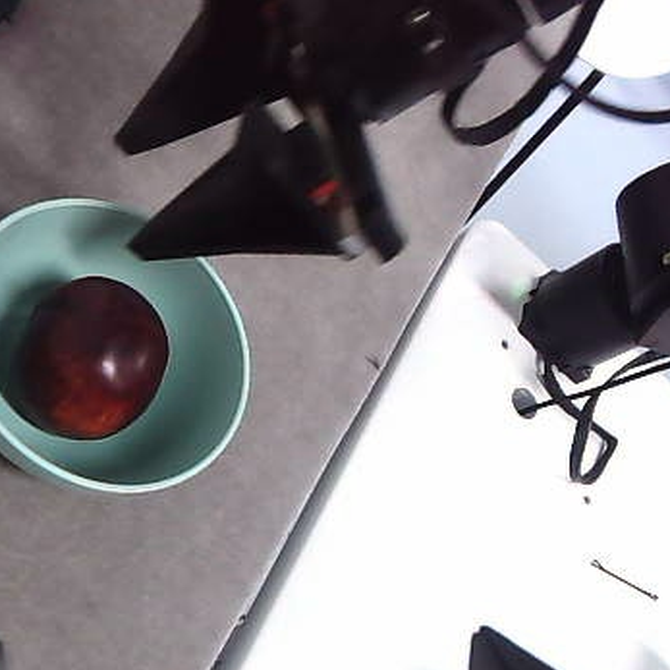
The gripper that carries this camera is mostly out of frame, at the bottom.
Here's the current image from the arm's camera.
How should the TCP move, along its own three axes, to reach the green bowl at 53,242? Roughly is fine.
Left by 78 millimeters, up by 23 millimeters and forward by 264 millimeters.

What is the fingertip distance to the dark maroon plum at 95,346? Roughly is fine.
228 millimeters.

